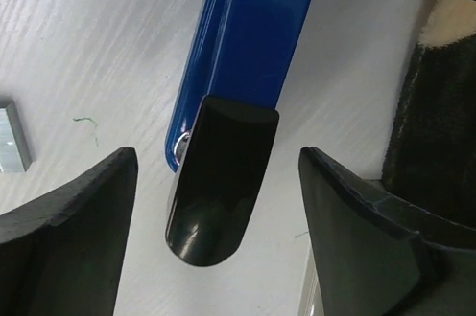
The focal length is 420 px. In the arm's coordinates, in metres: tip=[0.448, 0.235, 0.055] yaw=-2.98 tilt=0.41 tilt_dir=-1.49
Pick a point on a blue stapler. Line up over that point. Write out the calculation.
Blue stapler: pixel (253, 20)
Going straight down, the gripper lands at: (217, 154)
Gap right in the image ≈ 0.011 m
Gap up in the image ≈ 0.050 m
Image right, in the arm's axes = (cos(yaw), sin(yaw)) = (cos(-2.98), sin(-2.98)) = (-0.987, -0.161)
Image up, in the arm's axes = (-sin(yaw), cos(yaw)) = (0.161, -0.987)
Move = gap right × image right + gap up × image up = 0.011 × (-0.987, -0.161) + 0.050 × (0.161, -0.987) = (-0.003, -0.051) m
Target = tip + move = (0.448, 0.235) + (-0.003, -0.051) = (0.445, 0.184) m
Distance to move = √((-0.003)² + (-0.051)²) = 0.051 m
Lined up already (within 0.02 m)? 0.051 ≥ 0.02, so no
